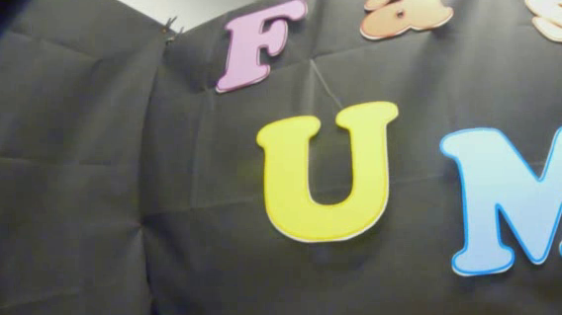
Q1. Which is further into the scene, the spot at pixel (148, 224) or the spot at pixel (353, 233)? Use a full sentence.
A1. Of the spot at pixel (148, 224) and the spot at pixel (353, 233), the one with the larger depth is the spot at pixel (148, 224).

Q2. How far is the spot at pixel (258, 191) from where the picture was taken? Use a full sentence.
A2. The scene depth at the spot at pixel (258, 191) is 0.802 m.

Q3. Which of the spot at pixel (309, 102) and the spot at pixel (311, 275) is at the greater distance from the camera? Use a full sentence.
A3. Measured from the camera, the farther of the spot at pixel (309, 102) and the spot at pixel (311, 275) is the spot at pixel (309, 102).

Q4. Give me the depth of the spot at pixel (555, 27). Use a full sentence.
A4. The spot at pixel (555, 27) has a depth from the camera of 0.492 m.

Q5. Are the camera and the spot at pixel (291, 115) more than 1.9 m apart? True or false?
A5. false

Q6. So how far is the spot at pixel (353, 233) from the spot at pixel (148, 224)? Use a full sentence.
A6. Measured in 3D, the distance from the spot at pixel (353, 233) to the spot at pixel (148, 224) is 0.680 m.

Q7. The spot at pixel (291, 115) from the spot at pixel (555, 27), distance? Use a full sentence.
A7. The real-world distance between the spot at pixel (291, 115) and the spot at pixel (555, 27) is approximately 0.704 m.

